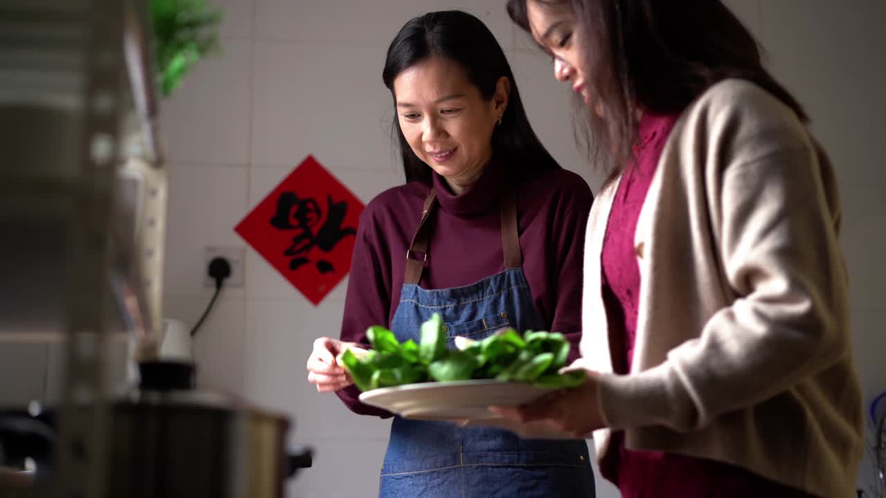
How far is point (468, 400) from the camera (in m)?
0.937
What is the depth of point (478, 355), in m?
0.947
